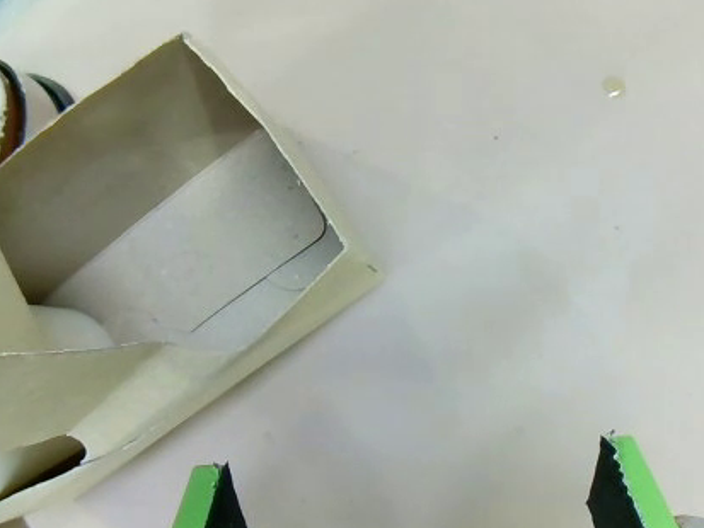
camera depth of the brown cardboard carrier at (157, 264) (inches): 10.4
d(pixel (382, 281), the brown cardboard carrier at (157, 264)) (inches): 3.9
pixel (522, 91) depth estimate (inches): 9.6
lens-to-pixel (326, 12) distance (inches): 10.5
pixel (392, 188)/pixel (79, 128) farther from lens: pixel (392, 188)
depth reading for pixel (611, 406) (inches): 8.6
